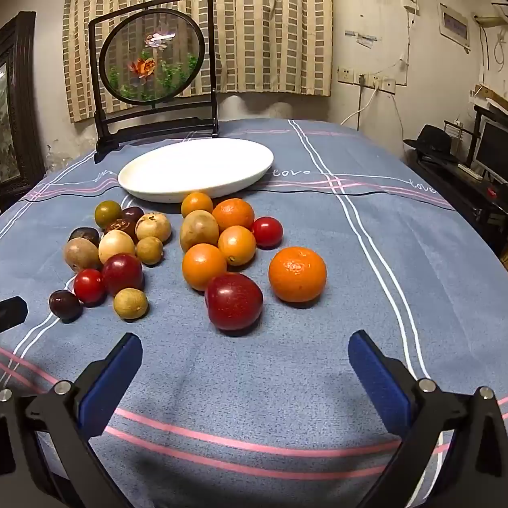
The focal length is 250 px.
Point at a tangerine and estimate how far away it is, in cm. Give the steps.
Location: (295, 271)
Opposite edges: (268, 274), (326, 274)
Span in pixels = 326 - 268 = 58 px
Actual span ≈ 4.4 cm
Distance from the camera = focal length · actual span / span in pixels = 250 · 4.4 / 58 = 19.0 cm
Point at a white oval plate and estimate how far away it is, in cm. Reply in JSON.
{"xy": [212, 166], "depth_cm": 41.2}
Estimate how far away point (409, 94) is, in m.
0.918
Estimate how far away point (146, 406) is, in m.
0.122
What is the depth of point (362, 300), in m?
0.188
